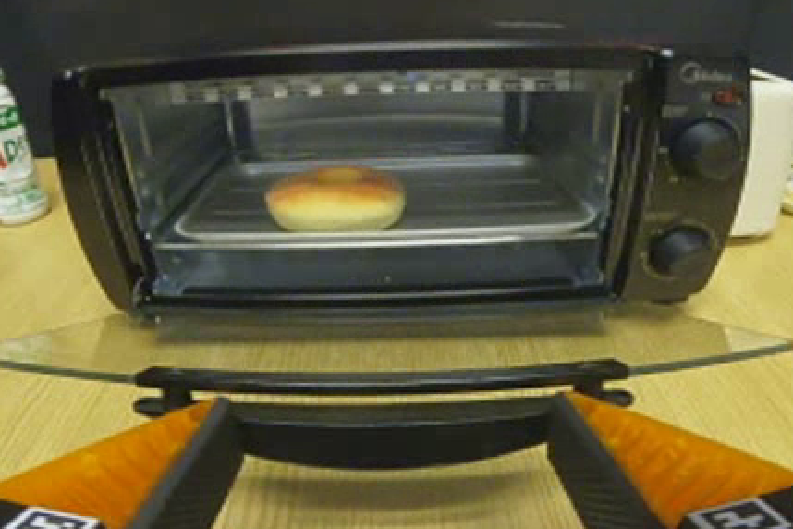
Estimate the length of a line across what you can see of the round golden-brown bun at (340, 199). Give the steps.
Physical size ≈ 7.8 cm
Edge pixels: (267, 203), (403, 197)
Size in the image = √((403 - 267)² + (203 - 197)²) = 136 px
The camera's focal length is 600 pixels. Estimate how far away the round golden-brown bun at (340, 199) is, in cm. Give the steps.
Distance = focal length · physical size / size in the image = 600 · 7.8 / 136 = 34.4 cm
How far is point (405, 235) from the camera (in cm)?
33.0
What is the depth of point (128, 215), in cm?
31.7
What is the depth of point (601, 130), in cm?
31.6
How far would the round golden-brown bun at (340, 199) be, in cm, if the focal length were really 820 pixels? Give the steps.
Distance = focal length · physical size / size in the image = 820 · 7.8 / 136 = 47.0 cm
